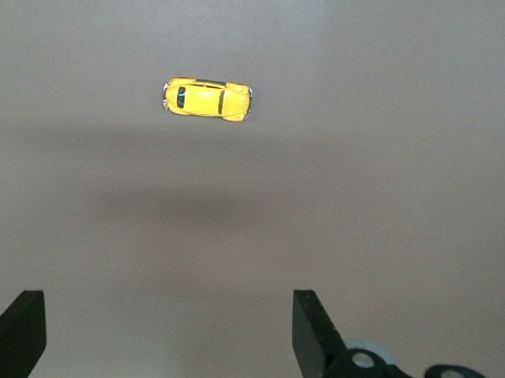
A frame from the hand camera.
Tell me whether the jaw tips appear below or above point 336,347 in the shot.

In the shot, the jaw tips are above point 336,347.

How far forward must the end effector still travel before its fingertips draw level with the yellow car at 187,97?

It's 36.1 centimetres.

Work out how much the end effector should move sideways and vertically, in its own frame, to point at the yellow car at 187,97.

It's 0.2 centimetres to the left and 8.4 centimetres up in the gripper's frame.

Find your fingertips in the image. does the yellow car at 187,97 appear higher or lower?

The yellow car at 187,97 is higher in the image.

